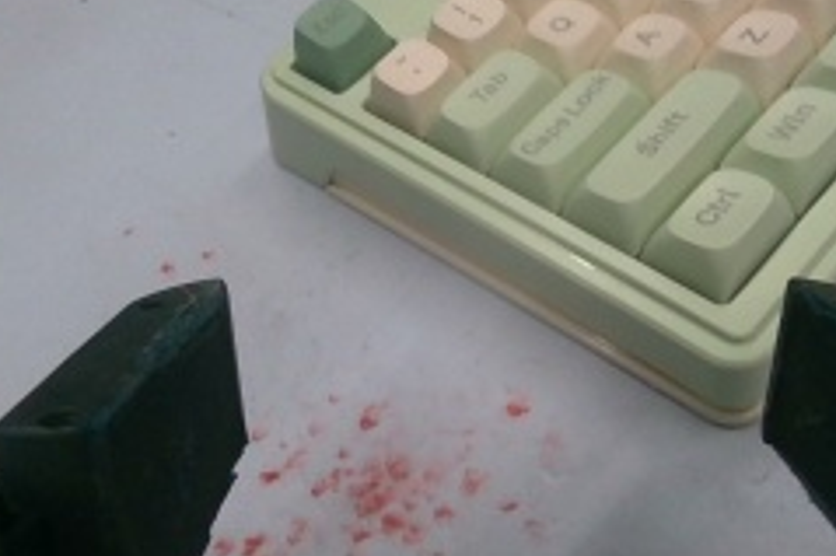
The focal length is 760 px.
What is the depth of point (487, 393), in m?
0.160
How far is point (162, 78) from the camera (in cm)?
25.5
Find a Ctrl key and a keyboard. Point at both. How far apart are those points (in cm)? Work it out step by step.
Ctrl key: pixel (344, 40), depth ≈ 17.3 cm
Keyboard: pixel (659, 134), depth ≈ 14.3 cm
Difference across the image ≈ 7.1 cm
Depth difference = 17.3 - 14.3 = 3.0 cm
Distance = sqrt(difference across the image^2 + depth difference^2) = sqrt(7.1^2 + 3.0^2) = 7.7 cm
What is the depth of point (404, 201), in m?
0.174
